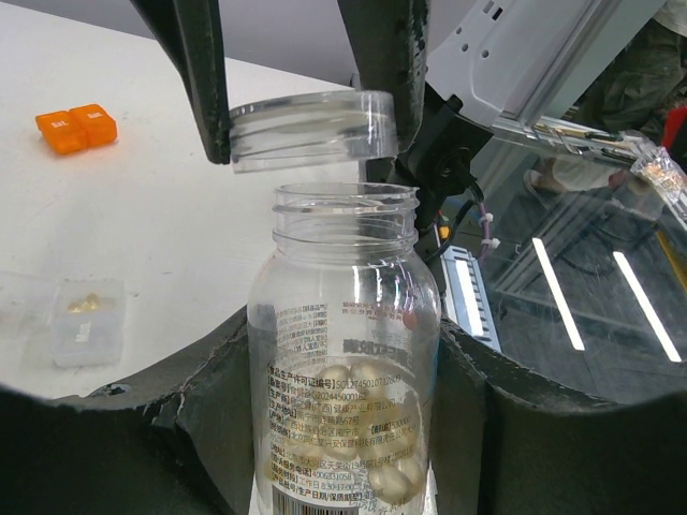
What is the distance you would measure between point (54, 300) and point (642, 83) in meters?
1.853

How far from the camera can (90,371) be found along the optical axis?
0.909ft

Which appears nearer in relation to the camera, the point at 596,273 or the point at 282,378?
the point at 282,378

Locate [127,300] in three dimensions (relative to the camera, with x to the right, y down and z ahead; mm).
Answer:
(-164, 30, 316)

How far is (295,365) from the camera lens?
9.7 centimetres

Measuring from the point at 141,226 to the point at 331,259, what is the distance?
318 millimetres

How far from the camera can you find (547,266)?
1.572 feet

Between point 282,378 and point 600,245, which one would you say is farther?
point 600,245

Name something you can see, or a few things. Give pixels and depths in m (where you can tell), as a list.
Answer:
- orange two-cell box (74, 127): 0.385 m
- clear round vial (347, 321)
- flat clear two-cell box (86, 321)
- clear cap (311, 129)

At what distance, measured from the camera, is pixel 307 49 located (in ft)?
2.038

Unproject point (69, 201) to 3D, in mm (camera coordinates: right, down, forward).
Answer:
(-236, -52, 359)

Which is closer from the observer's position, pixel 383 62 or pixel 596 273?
pixel 383 62

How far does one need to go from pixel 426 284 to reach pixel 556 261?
1.460ft

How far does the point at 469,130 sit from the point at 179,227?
25.9cm

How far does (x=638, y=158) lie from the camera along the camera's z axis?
70.9 cm

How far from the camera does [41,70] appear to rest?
0.457m

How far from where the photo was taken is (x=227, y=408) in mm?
94

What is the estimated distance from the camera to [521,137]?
0.663m
